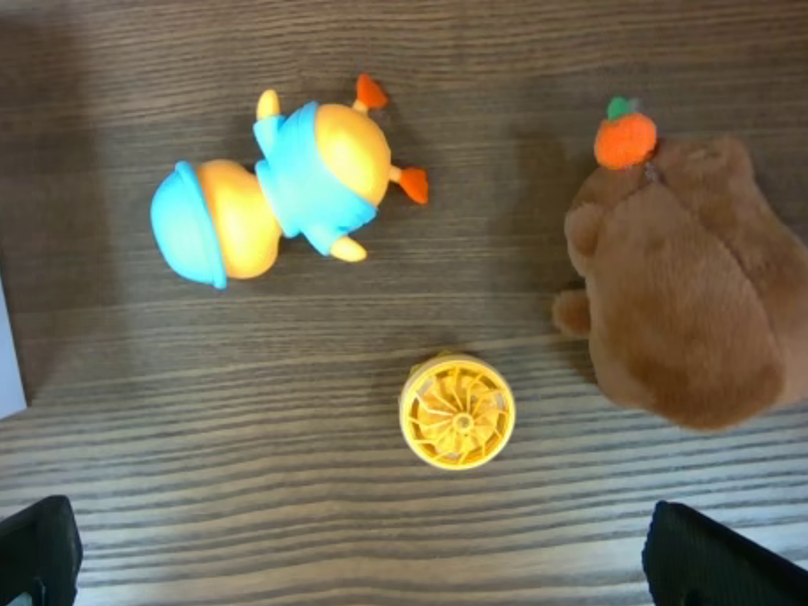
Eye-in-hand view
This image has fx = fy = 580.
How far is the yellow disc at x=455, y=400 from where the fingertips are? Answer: 16.1 centimeters away.
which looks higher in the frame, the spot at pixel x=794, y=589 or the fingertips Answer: The fingertips are higher in the frame.
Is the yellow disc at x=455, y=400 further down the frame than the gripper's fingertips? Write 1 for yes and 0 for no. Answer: 0.
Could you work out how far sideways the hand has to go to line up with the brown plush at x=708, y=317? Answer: It comes to 11.3 centimeters to the right.
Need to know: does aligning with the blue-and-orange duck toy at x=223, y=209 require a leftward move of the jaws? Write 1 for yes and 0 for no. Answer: 1
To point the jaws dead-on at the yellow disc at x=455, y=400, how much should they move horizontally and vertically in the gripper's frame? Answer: It's 3.8 centimeters to the right and 6.7 centimeters down in the gripper's frame.
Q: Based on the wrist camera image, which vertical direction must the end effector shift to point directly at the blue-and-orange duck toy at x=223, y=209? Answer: Needs to go up.
